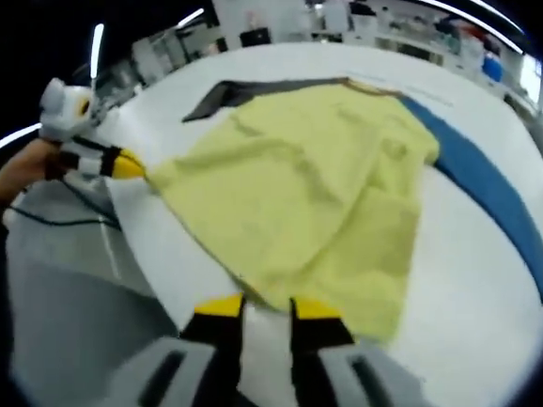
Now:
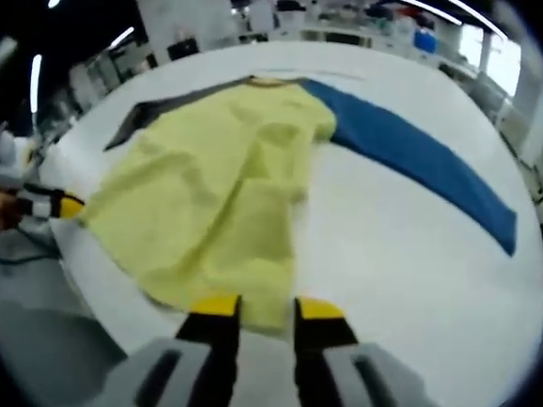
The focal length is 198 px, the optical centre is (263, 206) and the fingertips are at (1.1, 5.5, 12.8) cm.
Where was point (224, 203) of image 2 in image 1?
[349, 209]
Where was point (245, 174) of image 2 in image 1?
[367, 182]
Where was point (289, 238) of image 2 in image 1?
[408, 257]
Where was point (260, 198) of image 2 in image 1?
[396, 214]
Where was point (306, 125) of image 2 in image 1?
[415, 146]
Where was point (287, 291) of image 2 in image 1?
[399, 308]
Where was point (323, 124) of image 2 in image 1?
[432, 149]
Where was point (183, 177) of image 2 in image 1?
[296, 169]
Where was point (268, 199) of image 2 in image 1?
[403, 217]
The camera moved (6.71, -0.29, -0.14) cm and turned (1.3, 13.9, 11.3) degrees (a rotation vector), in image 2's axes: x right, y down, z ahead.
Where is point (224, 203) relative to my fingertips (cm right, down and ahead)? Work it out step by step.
In image 1: (349, 209)
Lens distortion: small
Corrected for the turn = (349, 209) rotated by (-1.3, -13.9, -11.3) degrees = (296, 202)
Disparity in x = 296 - 224 = 72 px
Pixels from centre = 296 - 263 = 33 px
Depth = (focal length * move right - pixels from centre * move ahead) / disparity = (198 * 6.71 - 33 * (-0.14)) / 72 = (1328.58 - (-4.62)) / 72 = 1333.2 / 72 = 18.5 cm
Right of the camera = (x - centre x) * depth / focal length = (224 - 263) * 18.5 / 198 = -3.6 cm
Down from the camera = (y - centre y) * depth / focal length = (203 - 206) * 18.5 / 198 = -0.3 cm
Offset = (right, down, depth) - fingertips = (-3.6, -0.3, 18.5) - (1.1, 5.5, 12.8) = (-4.7, -5.8, 5.7) cm
If I closed now, would that point be between the fingertips? no
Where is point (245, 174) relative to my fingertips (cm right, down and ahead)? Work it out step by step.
In image 1: (367, 182)
Lens distortion: too large to triangulate
Depth ~ 19.3 cm
Right of the camera = (x - centre x) * depth / focal length = (245 - 263) * 19.3 / 198 = -1.8 cm
Down from the camera = (y - centre y) * depth / focal length = (174 - 206) * 19.3 / 198 = -3.1 cm
Offset = (right, down, depth) - fingertips = (-1.8, -3.1, 19.3) - (1.1, 5.5, 12.8) = (-2.9, -8.6, 6.5) cm
If I closed now, would that point be between the fingertips? no
